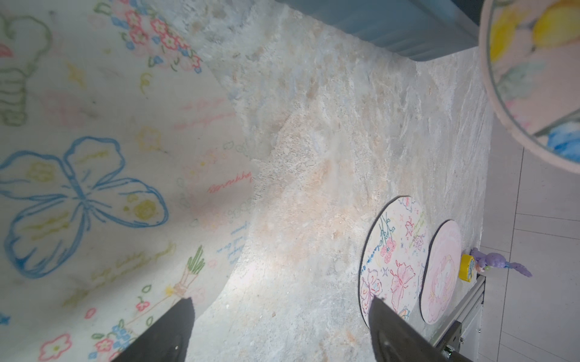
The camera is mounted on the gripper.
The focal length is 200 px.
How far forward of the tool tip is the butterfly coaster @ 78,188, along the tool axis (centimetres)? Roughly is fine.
about 2 centimetres
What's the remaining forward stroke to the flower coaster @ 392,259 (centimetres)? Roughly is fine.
about 13 centimetres
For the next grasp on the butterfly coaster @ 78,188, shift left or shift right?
left
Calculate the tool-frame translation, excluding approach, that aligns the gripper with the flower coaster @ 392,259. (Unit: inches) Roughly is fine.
5 inches right / 4 inches down
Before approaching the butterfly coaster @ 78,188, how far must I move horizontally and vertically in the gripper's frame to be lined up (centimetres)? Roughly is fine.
9 centimetres left / 5 centimetres up
